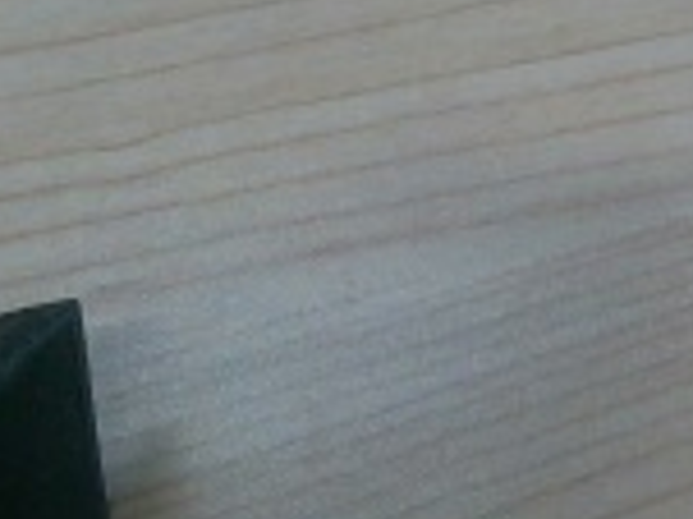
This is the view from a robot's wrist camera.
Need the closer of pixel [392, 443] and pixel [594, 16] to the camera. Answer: Pixel [392, 443] is closer.
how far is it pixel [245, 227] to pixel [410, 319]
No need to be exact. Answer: Straight line: 2cm.
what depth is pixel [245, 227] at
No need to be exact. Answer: Around 12cm.
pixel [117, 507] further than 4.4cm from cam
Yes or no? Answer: yes
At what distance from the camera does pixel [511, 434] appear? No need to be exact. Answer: About 11cm from the camera.
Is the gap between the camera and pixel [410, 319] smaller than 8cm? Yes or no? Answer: no
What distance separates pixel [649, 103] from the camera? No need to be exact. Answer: 12cm.
